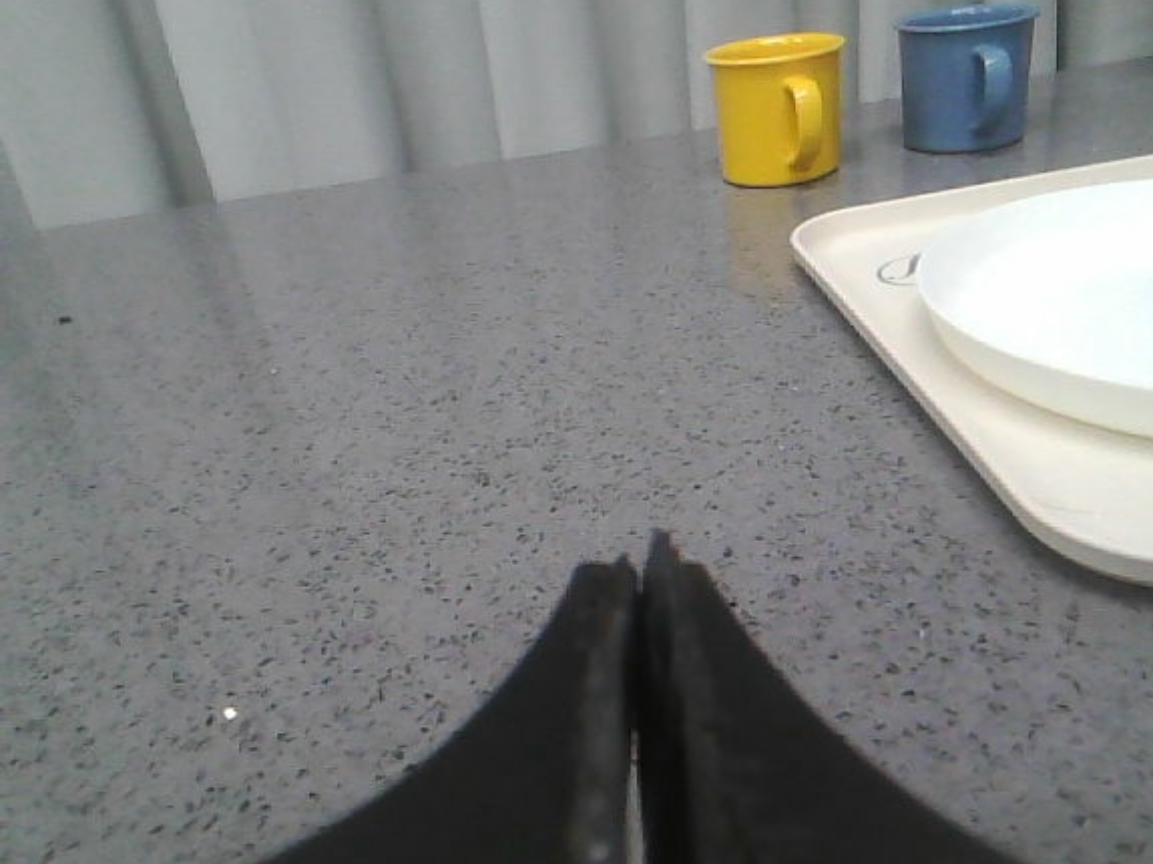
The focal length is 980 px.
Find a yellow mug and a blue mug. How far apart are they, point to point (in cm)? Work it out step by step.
Yellow mug: pixel (774, 81), depth ≈ 50.5 cm
Blue mug: pixel (967, 57), depth ≈ 51.9 cm
Difference in the image plane ≈ 10.4 cm
Depth difference = 51.9 - 50.5 = 1.4 cm
Total distance = √(difference in the image plane² + depth difference²) = √(10.4² + 1.4²) = 10.5 cm
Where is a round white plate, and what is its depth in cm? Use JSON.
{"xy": [1121, 304], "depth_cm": 34.1}
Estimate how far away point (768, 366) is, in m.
0.339
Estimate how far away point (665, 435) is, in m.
0.305
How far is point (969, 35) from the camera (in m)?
0.513
